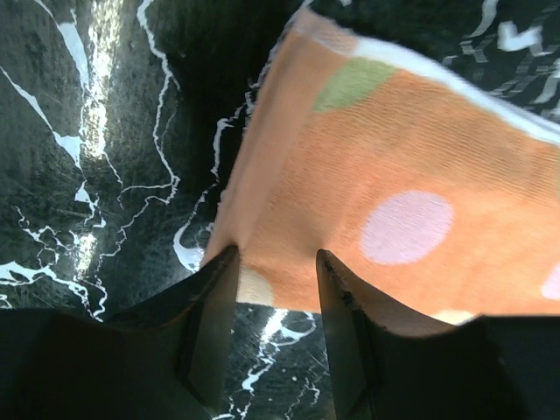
<question>Could you work out the distance between the point at (80, 185) and the point at (180, 59)? Give it in cm. Digits only.</question>
<answer>5.9</answer>
<question>Tell me the distance from the viewpoint to the point at (59, 68). Give it in cm. Digits only.</question>
<answer>10.0</answer>
<question>From the camera, how far is the point at (80, 185)? Give it in cm. Digits only.</question>
<answer>12.3</answer>
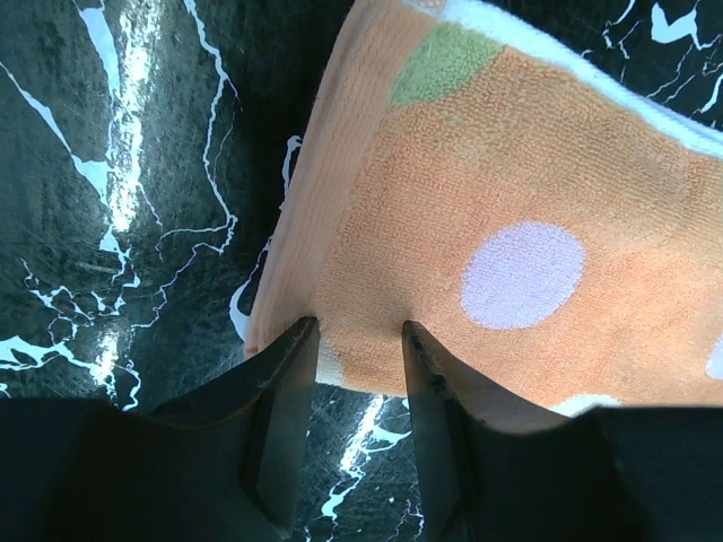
<question>Could you work out the distance between the point at (581, 325) and the point at (244, 300)? Give it in cm. Digits only.</question>
<answer>12.5</answer>
<question>Tell me the distance from the viewpoint to the point at (445, 506). Give it in cm. Digits only.</question>
<answer>7.5</answer>
<question>From the camera, how far is the point at (669, 360)? Give it in cm. Digits only.</question>
<answer>18.8</answer>
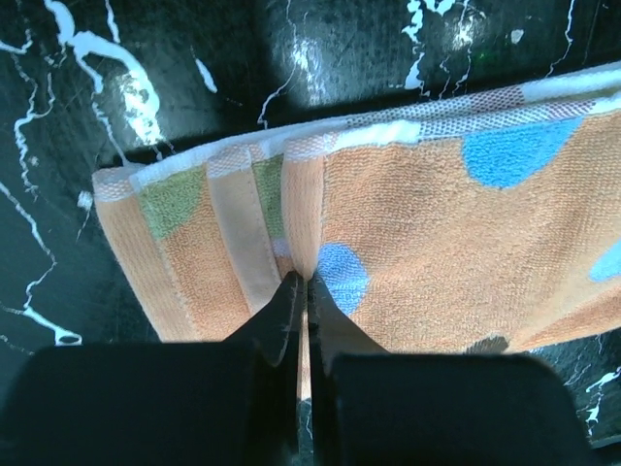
<question>Could you work out the distance between the point at (41, 173) and the point at (524, 336)? Give it in cm. Digits only.</question>
<answer>21.9</answer>
<question>Tell me the distance from the viewpoint to the point at (248, 106). Give it in cm. Digits only.</question>
<answer>12.2</answer>
<question>From the camera, how far is the point at (2, 138)? Give it in cm. Digits only.</question>
<answer>11.4</answer>
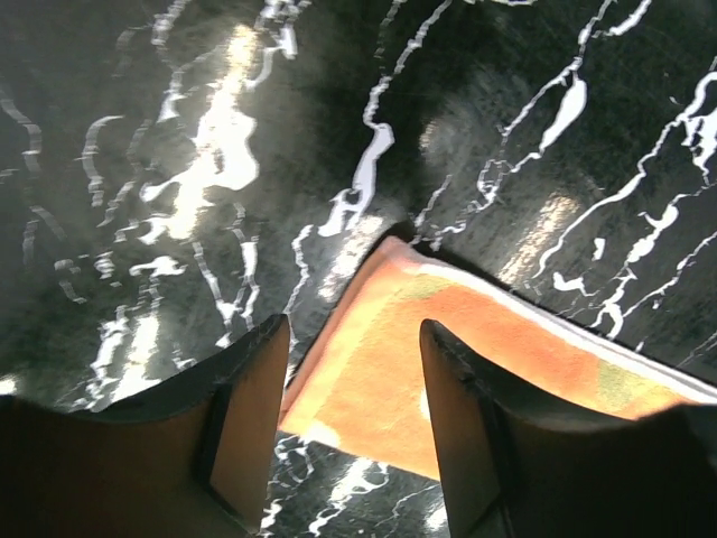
<question>Could you work out the distance between the point at (29, 22) and the point at (576, 333)? Give it in cm. Digits only.</question>
<answer>25.6</answer>
<question>Tell me the distance from the viewpoint to the point at (650, 146). Give it in cm. Digits only.</question>
<answer>17.0</answer>
<question>From the camera, how far is the point at (576, 333)? Give it in cm. Digits only.</question>
<answer>21.6</answer>
